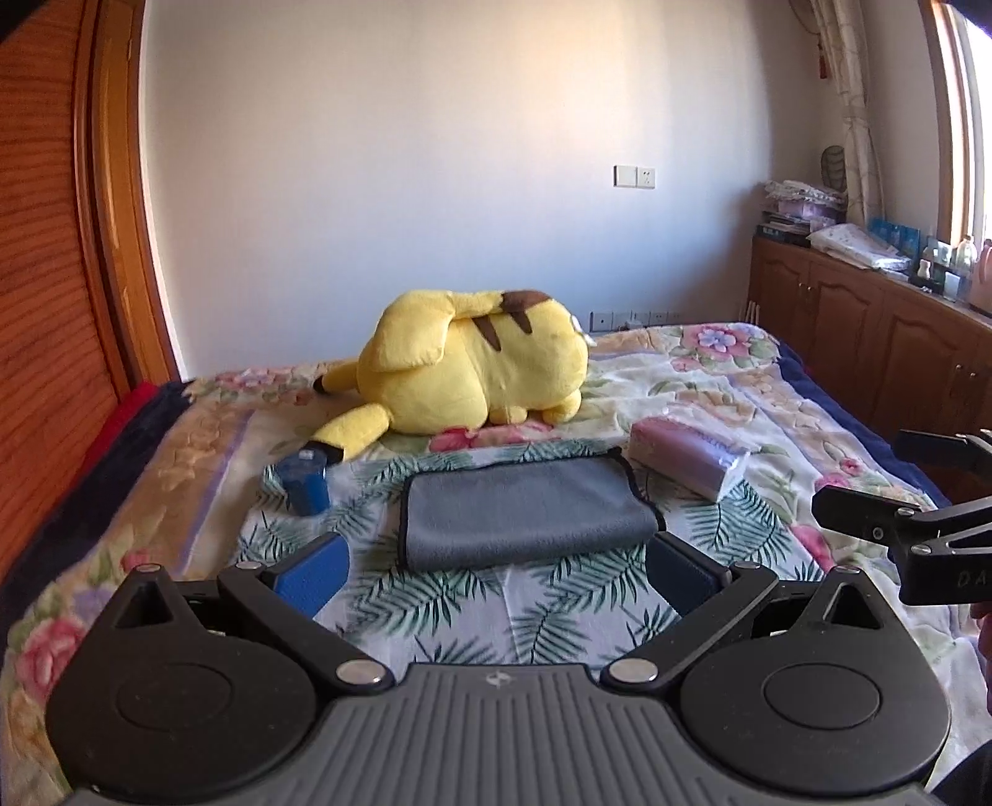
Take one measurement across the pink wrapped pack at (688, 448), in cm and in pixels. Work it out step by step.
Real span ≈ 7.4 cm
Edge pixels: (676, 483), (696, 429)
Span in the image = √((696 − 676)² + (483 − 429)²) = 58 px
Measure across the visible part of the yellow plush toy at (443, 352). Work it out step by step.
Real span ≈ 21.9 cm
Edge pixels: (434, 291), (456, 428)
Span in the image = √((456 − 434)² + (428 − 291)²) = 139 px
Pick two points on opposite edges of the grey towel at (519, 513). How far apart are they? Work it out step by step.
Real span ≈ 28.3 cm
Edge pixels: (399, 526), (642, 500)
Span in the image = √((642 − 399)² + (526 − 500)²) = 244 px
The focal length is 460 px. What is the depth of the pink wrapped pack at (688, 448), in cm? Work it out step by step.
Depth = focal length × real span ÷ span in the image = 460 × 7.4 ÷ 58 = 58.7 cm
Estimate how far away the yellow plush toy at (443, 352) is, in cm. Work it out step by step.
Depth = focal length × real span ÷ span in the image = 460 × 21.9 ÷ 139 = 72.5 cm
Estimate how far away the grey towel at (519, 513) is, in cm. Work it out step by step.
Depth = focal length × real span ÷ span in the image = 460 × 28.3 ÷ 244 = 53.4 cm
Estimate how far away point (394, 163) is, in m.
1.386
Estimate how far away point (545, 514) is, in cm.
52.0
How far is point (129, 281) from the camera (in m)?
1.208
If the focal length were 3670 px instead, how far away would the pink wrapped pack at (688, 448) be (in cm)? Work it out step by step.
Depth = focal length × real span ÷ span in the image = 3670 × 7.4 ÷ 58 = 468.2 cm
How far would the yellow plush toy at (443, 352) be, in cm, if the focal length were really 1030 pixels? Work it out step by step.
Depth = focal length × real span ÷ span in the image = 1030 × 21.9 ÷ 139 = 162.3 cm
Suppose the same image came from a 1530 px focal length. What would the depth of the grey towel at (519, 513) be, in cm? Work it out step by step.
Depth = focal length × real span ÷ span in the image = 1530 × 28.3 ÷ 244 = 177.5 cm
